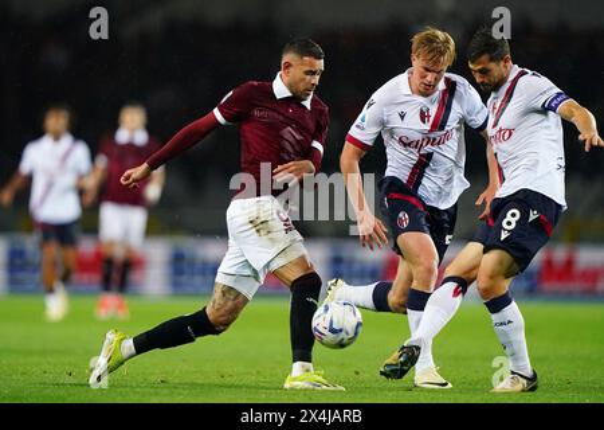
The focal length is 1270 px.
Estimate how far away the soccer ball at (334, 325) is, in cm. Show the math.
Opposite edges: (312, 325), (362, 325)
Actual size: about 29.9 cm
Size in pixels = 362 - 312 = 50 px
Distance from the camera = focal length * actual size / size in pixels = 1270 * 29.9 / 50 = 759.5 cm
